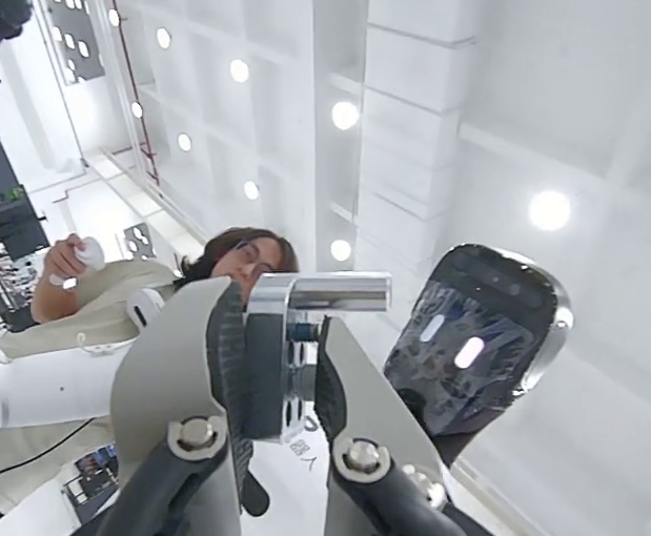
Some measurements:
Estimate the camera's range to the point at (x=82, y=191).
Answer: Looking through the camera, the point at (x=82, y=191) is about 22.1 ft away.
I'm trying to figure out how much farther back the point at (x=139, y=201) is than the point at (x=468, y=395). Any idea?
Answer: From the viewpoint, the point at (x=139, y=201) is farther than the point at (x=468, y=395) by approximately 21.0 ft.
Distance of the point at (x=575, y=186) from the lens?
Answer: The range from the camera to the point at (x=575, y=186) is 8.9 ft.
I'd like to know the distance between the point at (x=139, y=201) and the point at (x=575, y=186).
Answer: The distance from the point at (x=139, y=201) to the point at (x=575, y=186) is 18.9 ft.
